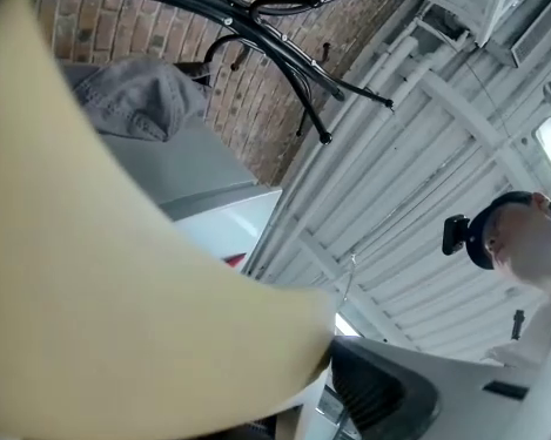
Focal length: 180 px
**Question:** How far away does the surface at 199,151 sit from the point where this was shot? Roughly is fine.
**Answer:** It's roughly 436 mm from the lens.

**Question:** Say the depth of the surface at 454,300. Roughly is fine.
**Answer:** I'd say 1124 mm.

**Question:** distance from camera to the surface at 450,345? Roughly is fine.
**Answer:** That's 1160 mm.

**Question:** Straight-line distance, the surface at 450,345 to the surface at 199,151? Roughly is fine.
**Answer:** I get 2890 mm.

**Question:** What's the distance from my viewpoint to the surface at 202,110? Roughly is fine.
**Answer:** Maybe 770 mm.

